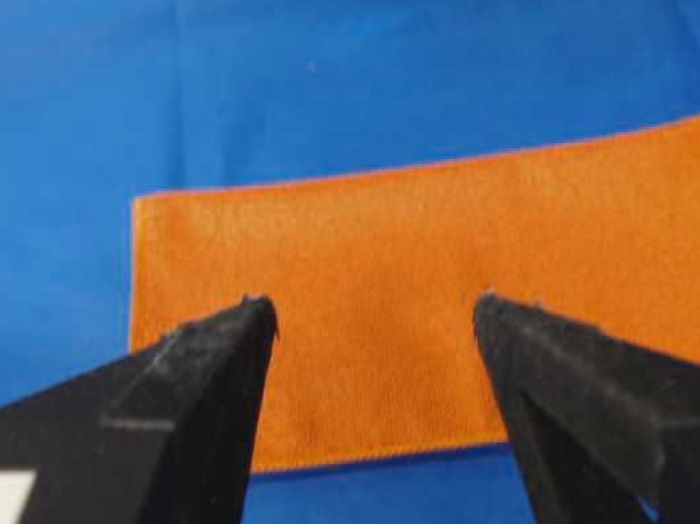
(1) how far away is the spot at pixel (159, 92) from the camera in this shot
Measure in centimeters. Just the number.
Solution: 46.6
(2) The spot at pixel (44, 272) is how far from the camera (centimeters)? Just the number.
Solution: 39.8
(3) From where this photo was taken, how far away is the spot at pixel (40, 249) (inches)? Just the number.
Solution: 16.0
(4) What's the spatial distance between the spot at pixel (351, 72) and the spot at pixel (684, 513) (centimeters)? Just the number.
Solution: 40.1
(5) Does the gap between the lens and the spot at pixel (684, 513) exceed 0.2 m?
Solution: no
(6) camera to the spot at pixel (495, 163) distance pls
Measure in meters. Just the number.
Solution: 0.411
